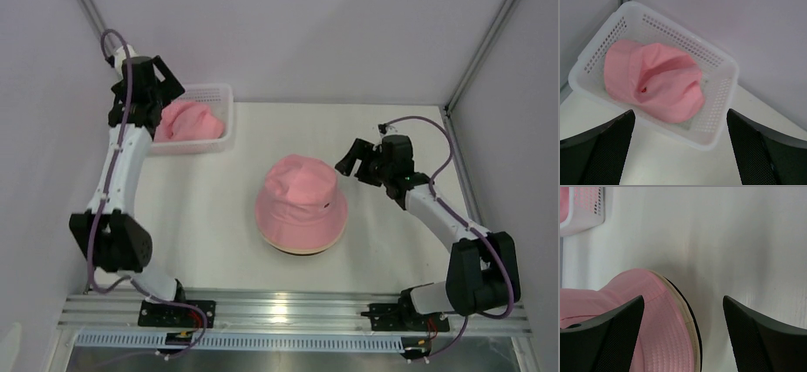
The image puts the basket at (717, 117) at a depth of 40 centimetres.
The image puts the spot at pixel (707, 98) at a depth of 47 centimetres.
The image puts the spot at pixel (592, 48) at a depth of 34 centimetres.
The image puts the spot at pixel (604, 116) at a depth of 40 centimetres.
The image puts the spot at pixel (585, 30) at a depth of 40 centimetres.
The image puts the spot at pixel (563, 31) at a depth of 34 centimetres.
The distance between the lens and the spot at pixel (689, 16) is 42 centimetres.
The range from the camera to the spot at pixel (728, 150) is 48 centimetres.
